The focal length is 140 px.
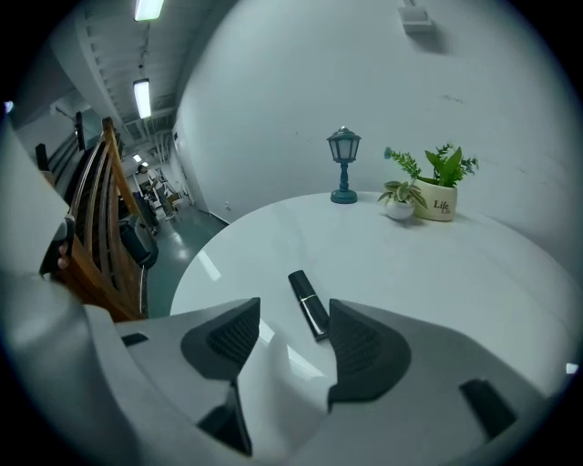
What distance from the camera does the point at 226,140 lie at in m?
0.974

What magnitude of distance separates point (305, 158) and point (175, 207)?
464.7 cm

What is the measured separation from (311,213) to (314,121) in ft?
1.450

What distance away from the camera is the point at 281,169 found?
2.397 feet

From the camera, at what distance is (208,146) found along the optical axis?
1269 millimetres

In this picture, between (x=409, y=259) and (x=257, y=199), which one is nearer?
(x=409, y=259)

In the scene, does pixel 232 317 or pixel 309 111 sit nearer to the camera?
pixel 232 317

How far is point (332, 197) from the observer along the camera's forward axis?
376 mm

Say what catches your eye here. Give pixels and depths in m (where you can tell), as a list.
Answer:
- slim black lipstick tube [310,303]: 0.122 m
- white table [455,272]

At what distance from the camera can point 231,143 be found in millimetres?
937

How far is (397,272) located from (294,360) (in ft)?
0.523

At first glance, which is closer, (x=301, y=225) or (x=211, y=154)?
(x=301, y=225)

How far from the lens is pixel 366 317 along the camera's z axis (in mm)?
64

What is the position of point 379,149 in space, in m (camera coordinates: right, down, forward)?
(0.284, -0.282, 0.382)

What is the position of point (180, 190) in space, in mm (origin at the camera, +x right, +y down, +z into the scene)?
(-3543, -1318, 3461)

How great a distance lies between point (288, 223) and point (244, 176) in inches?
36.68

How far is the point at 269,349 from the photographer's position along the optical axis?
0.104 meters

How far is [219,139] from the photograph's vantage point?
3.440 ft
